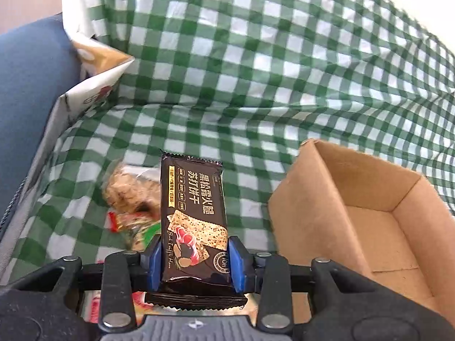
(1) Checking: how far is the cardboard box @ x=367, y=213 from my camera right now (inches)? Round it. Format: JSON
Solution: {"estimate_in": 16}
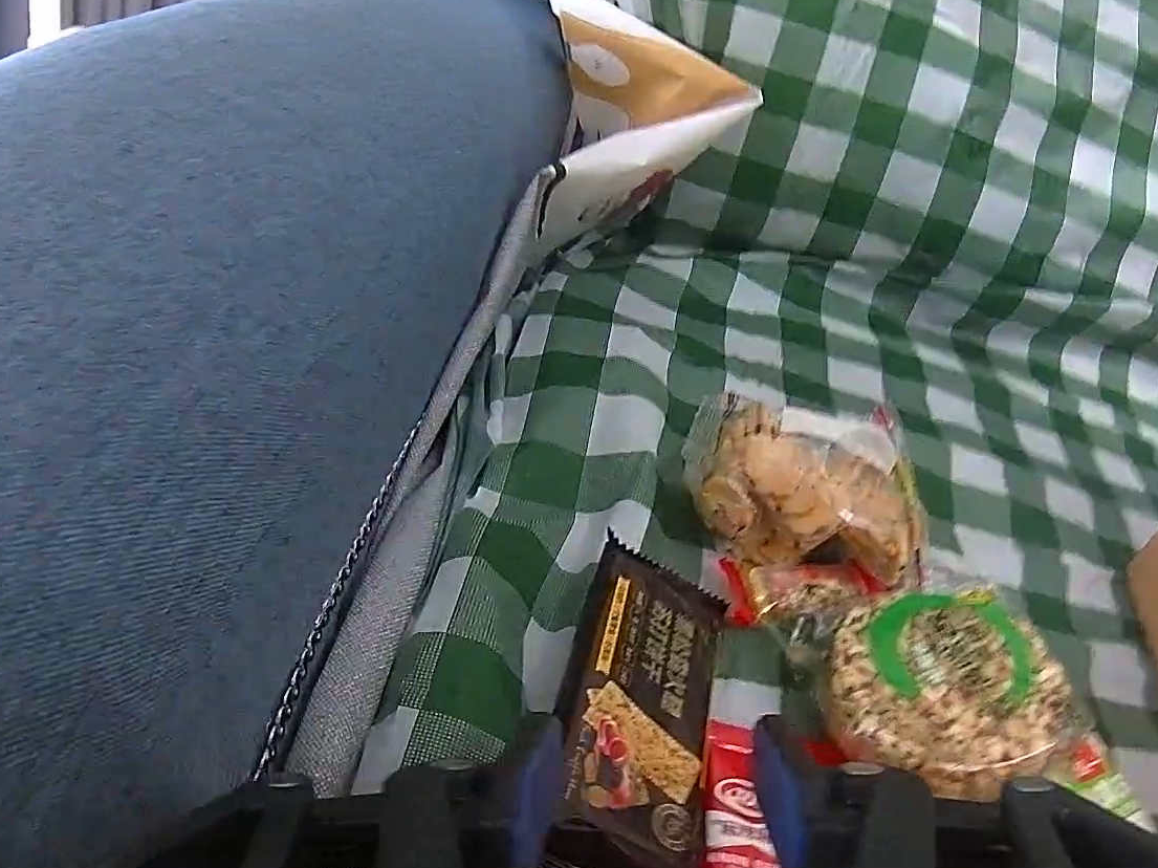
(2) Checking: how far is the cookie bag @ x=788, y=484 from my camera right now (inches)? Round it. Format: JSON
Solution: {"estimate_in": 11}
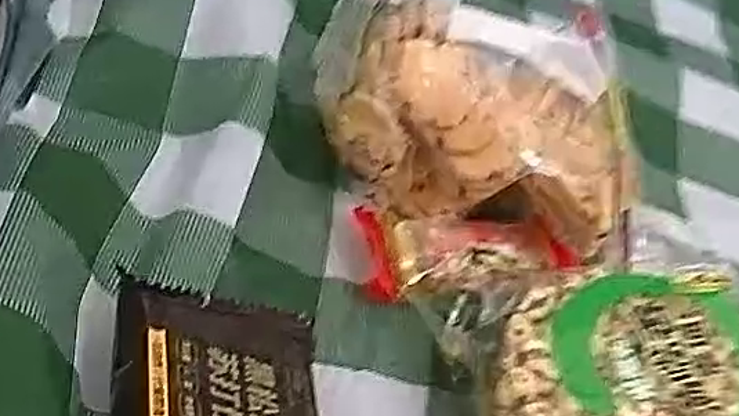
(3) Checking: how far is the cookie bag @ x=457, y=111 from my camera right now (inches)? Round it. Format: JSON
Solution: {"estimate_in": 10}
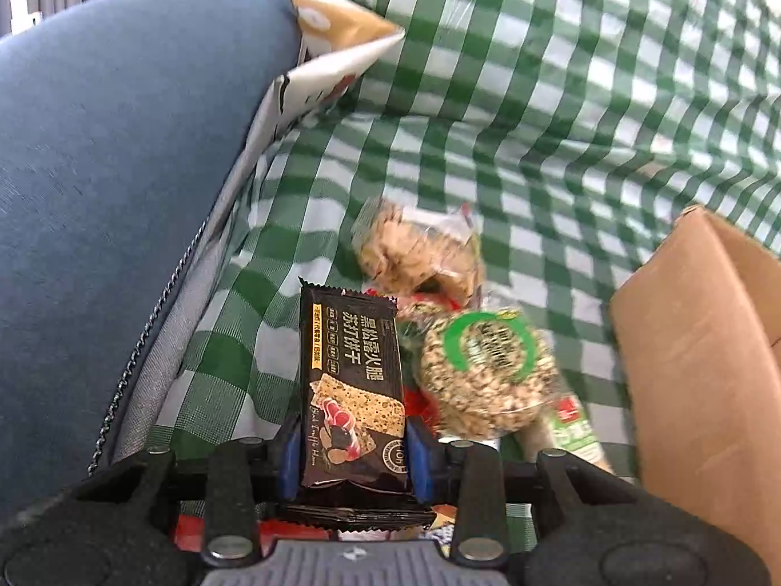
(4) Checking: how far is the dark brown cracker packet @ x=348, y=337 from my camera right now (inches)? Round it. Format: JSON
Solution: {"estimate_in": 6}
